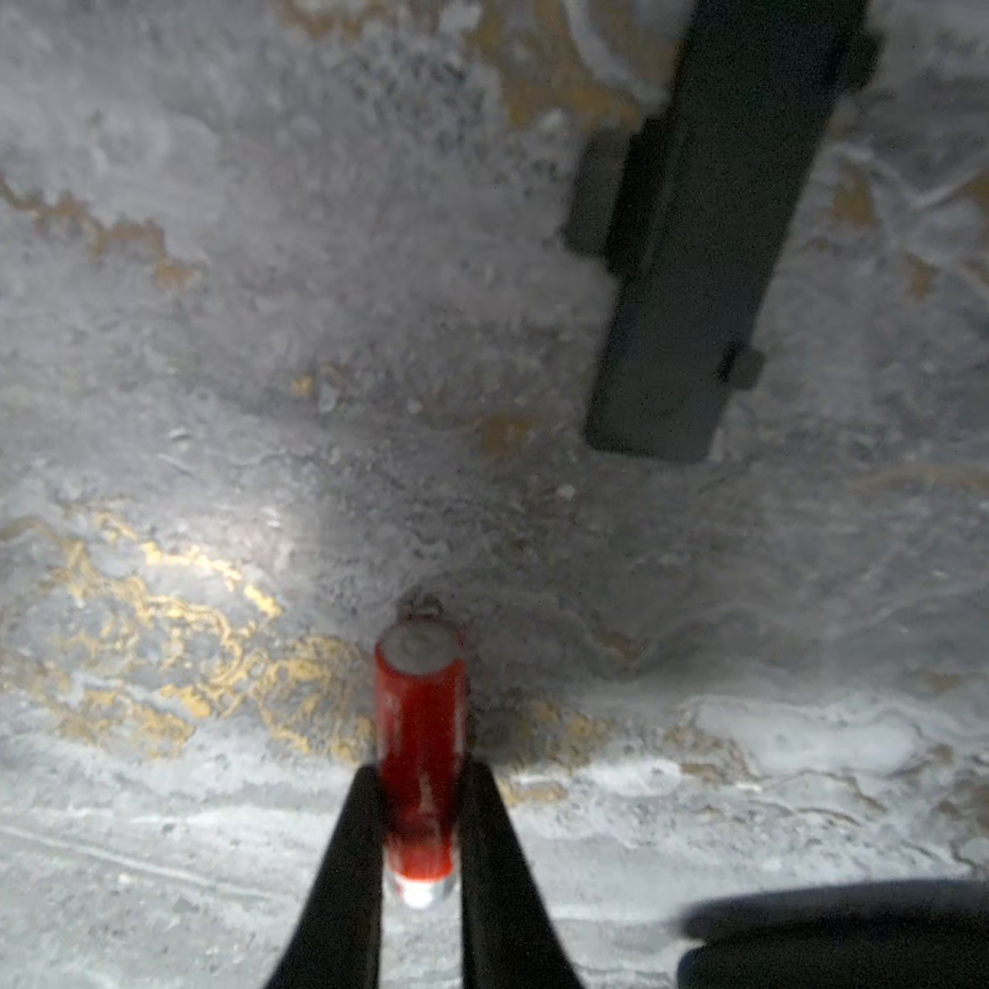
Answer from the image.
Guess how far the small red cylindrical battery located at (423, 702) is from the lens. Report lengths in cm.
Approximately 8 centimetres.
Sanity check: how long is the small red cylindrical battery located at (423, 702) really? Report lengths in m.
It comes to about 0.05 metres.
